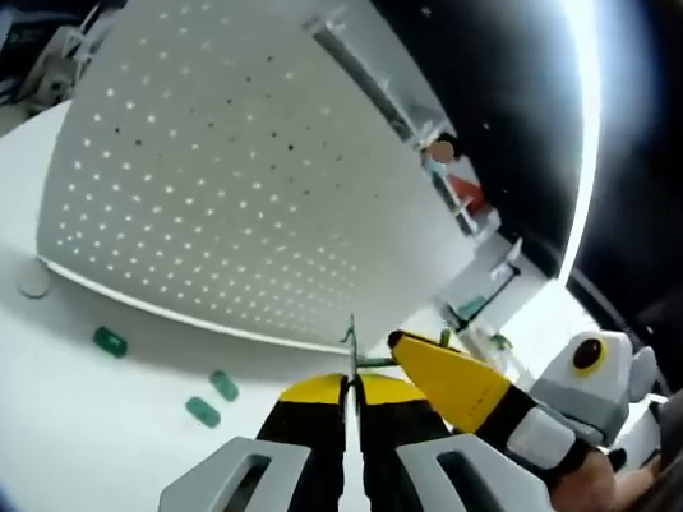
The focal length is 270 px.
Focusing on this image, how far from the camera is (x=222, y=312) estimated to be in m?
0.361

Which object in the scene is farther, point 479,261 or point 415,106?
point 479,261

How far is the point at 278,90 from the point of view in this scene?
0.205m

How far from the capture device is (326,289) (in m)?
0.422

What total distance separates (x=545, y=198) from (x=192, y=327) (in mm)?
4090

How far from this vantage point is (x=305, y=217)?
0.315m

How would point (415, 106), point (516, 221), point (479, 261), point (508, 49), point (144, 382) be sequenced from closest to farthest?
1. point (144, 382)
2. point (508, 49)
3. point (415, 106)
4. point (516, 221)
5. point (479, 261)

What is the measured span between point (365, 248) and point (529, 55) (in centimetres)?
250.5

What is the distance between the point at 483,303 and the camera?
2.020 m

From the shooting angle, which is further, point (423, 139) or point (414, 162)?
point (423, 139)

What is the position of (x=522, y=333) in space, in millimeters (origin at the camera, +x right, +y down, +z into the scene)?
(3321, 1470, 4042)

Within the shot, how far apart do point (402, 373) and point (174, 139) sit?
2.550 feet

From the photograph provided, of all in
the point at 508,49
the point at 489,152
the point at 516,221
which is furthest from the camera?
the point at 516,221

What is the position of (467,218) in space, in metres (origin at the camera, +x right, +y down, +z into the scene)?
(2.040, -0.587, 4.022)

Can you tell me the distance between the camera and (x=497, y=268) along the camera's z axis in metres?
1.921

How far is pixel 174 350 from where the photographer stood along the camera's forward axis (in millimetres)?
291

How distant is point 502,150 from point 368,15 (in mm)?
2342

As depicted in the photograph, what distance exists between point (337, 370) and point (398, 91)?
124.39 inches

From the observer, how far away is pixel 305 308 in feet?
1.427

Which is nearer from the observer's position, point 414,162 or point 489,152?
point 414,162

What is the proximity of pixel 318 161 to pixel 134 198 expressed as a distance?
0.198 m

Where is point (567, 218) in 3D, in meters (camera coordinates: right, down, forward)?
(3.168, -0.487, 2.803)

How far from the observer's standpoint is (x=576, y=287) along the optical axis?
355.5 centimetres
